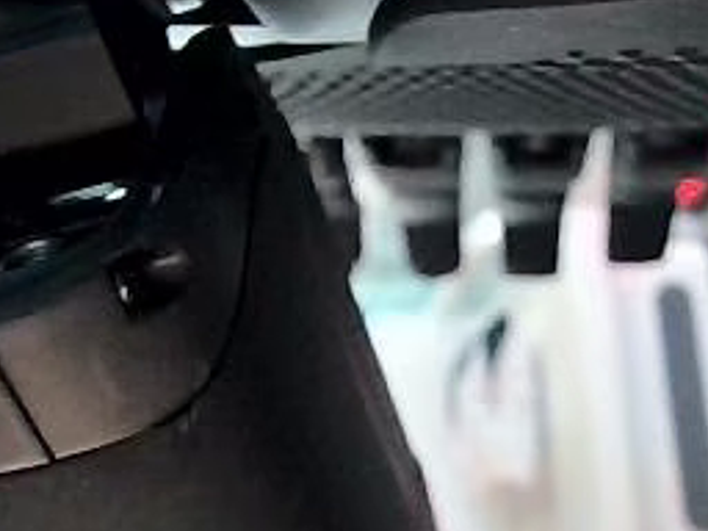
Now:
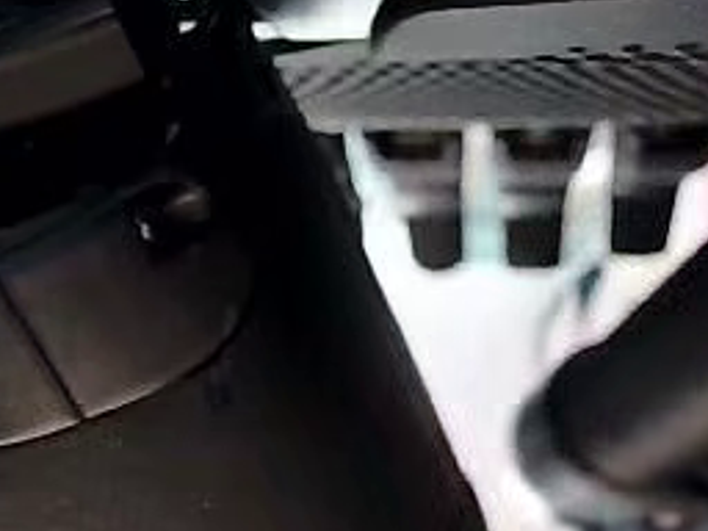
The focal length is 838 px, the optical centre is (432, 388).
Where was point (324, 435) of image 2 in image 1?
on the gripper
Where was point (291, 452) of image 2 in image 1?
on the gripper
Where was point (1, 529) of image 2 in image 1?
on the gripper
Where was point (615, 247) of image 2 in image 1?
on the gripper
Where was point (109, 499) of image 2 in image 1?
on the gripper
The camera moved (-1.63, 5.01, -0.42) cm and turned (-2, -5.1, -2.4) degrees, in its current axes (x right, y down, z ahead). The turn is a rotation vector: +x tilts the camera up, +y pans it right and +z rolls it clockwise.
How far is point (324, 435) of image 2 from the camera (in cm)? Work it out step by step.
In image 1: it moves with the camera, so can't triangulate
Estimated depth ≈ 6.7 cm
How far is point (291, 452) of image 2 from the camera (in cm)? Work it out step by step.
In image 1: it moves with the camera, so can't triangulate
Estimated depth ≈ 6.6 cm
